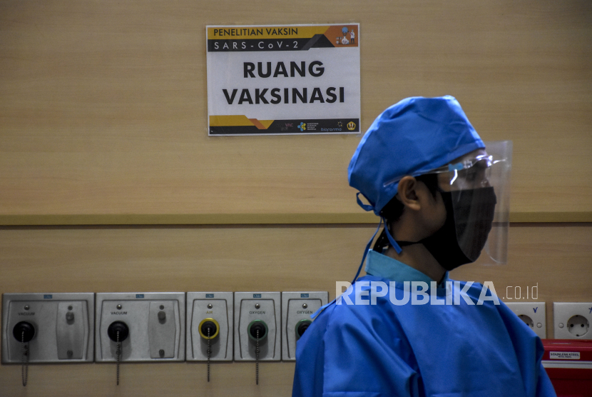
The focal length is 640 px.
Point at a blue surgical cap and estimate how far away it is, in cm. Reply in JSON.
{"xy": [409, 146], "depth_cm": 104.8}
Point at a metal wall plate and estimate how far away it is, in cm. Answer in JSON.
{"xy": [141, 326], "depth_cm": 153.3}
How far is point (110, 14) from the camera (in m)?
1.571
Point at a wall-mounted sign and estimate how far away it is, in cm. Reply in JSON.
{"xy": [283, 79], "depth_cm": 155.9}
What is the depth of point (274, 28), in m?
1.561
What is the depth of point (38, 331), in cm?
153.5
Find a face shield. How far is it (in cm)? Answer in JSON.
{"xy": [479, 200], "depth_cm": 107.7}
